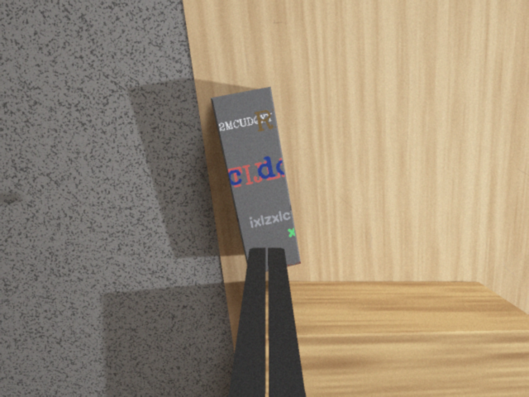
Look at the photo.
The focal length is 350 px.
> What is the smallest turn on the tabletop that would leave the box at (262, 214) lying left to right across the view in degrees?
79 degrees
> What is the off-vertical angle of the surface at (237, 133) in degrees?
90 degrees
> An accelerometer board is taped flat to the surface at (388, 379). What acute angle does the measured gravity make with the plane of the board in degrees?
90 degrees
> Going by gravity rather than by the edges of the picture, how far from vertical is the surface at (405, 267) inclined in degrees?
90 degrees
